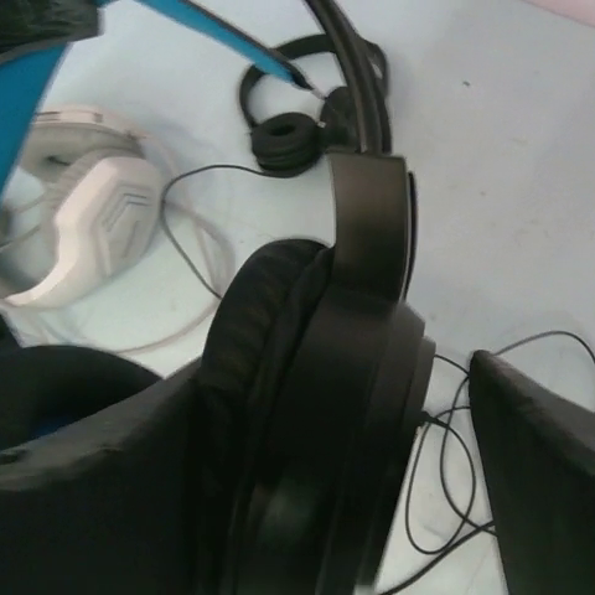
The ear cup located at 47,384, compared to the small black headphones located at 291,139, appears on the left side in the image.
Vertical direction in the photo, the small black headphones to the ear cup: down.
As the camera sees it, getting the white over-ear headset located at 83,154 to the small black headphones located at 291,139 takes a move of 17cm to the right, 3cm up and 5cm forward.
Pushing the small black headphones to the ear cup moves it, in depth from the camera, closer
